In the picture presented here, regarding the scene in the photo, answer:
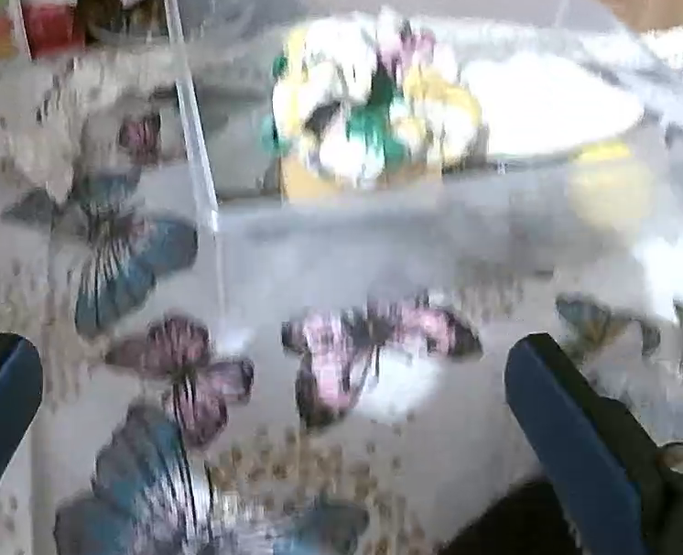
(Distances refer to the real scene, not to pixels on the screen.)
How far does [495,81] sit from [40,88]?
0.718 feet

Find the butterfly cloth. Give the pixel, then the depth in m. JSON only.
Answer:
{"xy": [184, 468], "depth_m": 0.174}

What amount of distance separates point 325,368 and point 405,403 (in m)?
0.032

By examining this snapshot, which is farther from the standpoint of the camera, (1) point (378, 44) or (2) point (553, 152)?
(2) point (553, 152)

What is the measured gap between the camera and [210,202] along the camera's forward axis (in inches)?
6.16

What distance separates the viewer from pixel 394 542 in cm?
17.1

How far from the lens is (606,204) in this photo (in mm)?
221

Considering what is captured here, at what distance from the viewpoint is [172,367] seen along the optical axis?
19.6cm

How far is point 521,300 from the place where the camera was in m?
0.242

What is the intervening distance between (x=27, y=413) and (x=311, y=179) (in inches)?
5.75

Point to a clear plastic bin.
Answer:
[202,147]

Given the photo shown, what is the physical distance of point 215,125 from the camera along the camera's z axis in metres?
0.285

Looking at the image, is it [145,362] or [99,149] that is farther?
[99,149]

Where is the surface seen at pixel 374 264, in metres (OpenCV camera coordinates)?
(0.013, -0.005, 0.219)

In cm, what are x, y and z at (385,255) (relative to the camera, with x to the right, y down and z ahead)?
(1.7, -0.8, 21.9)

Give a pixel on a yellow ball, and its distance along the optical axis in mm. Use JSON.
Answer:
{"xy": [610, 184], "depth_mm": 208}

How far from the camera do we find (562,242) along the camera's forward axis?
0.237 metres

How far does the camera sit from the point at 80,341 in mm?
194

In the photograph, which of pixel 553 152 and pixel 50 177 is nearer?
pixel 50 177

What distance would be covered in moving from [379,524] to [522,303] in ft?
0.380
